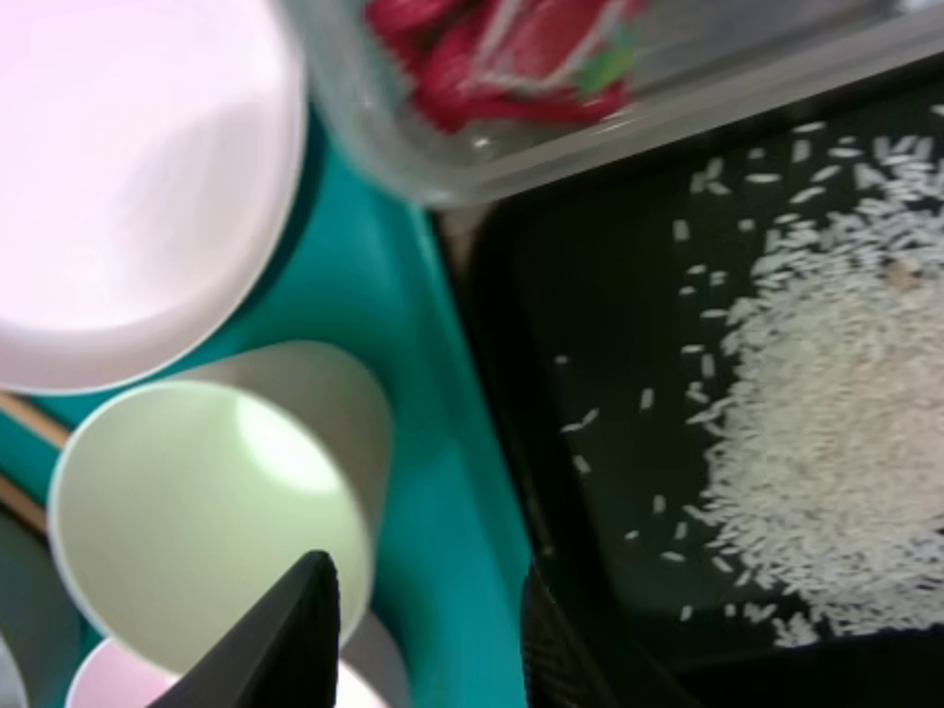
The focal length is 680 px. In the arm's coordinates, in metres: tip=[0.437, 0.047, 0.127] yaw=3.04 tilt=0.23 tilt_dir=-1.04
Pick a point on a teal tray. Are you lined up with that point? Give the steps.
Teal tray: pixel (351, 291)
Spot straight below the gripper: (481, 360)
Offset right in the image ~ -0.044 m
Offset up in the image ~ 0.019 m
Image right, in the arm's axes = (cos(yaw), sin(yaw)) = (cos(3.04), sin(3.04)) = (-0.995, 0.101)
Image up, in the arm's axes = (-sin(yaw), cos(yaw)) = (-0.101, -0.995)
Move = offset right * image right + offset up * image up = -0.044 * (-0.995, 0.101) + 0.019 * (-0.101, -0.995) = (0.042, -0.023) m
Target = tip + move = (0.437, 0.047) + (0.042, -0.023) = (0.479, 0.024) m
Length of the move = sqrt(0.042**2 + (-0.023)**2) = 0.048 m
Lined up (within 0.02 m)? 0.048 >= 0.02, so no
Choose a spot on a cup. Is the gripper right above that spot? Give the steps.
Cup: pixel (226, 468)
Spot straight below the gripper: (481, 360)
Offset right in the image ~ -0.075 m
Offset up in the image ~ -0.031 m
Image right, in the arm's axes = (cos(yaw), sin(yaw)) = (cos(3.04), sin(3.04)) = (-0.995, 0.101)
Image up, in the arm's axes = (-sin(yaw), cos(yaw)) = (-0.101, -0.995)
Move = offset right * image right + offset up * image up = -0.075 * (-0.995, 0.101) + (-0.031) * (-0.101, -0.995) = (0.078, 0.023) m
Target = tip + move = (0.437, 0.047) + (0.078, 0.023) = (0.515, 0.070) m
Length of the move = sqrt(0.078**2 + 0.023**2) = 0.081 m
Lined up (within 0.02 m)? 0.081 >= 0.02, so no
